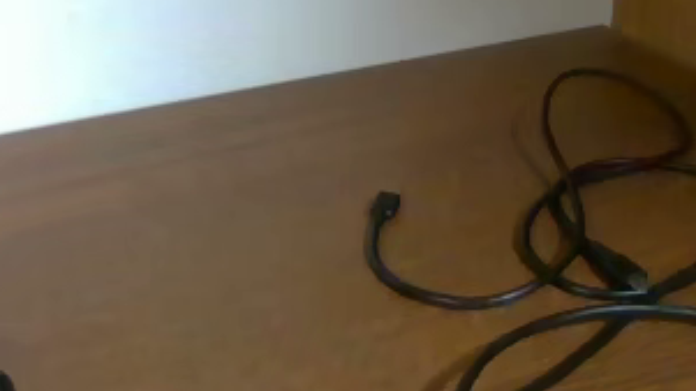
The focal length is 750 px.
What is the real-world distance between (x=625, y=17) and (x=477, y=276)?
444 millimetres

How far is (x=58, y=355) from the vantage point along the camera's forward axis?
1.245ft

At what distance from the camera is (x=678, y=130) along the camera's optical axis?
551 millimetres

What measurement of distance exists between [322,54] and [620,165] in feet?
0.934

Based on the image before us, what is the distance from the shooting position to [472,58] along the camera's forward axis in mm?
697

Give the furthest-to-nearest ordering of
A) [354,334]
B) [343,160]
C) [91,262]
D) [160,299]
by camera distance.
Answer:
[343,160] → [91,262] → [160,299] → [354,334]

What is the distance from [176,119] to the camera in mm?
610

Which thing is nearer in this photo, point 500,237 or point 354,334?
point 354,334

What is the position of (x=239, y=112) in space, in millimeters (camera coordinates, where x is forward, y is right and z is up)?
(614, -87, 68)

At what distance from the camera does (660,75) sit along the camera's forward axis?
0.645 metres

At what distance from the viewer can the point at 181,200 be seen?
499 mm

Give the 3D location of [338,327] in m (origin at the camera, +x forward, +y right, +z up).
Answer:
(0.386, -0.004, -0.066)

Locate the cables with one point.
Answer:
[655, 271]

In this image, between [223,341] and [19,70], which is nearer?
[223,341]

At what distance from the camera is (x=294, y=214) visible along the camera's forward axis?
478mm

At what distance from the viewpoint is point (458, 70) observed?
0.675 metres

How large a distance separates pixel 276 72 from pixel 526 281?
335 millimetres

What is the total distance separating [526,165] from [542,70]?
18.4cm
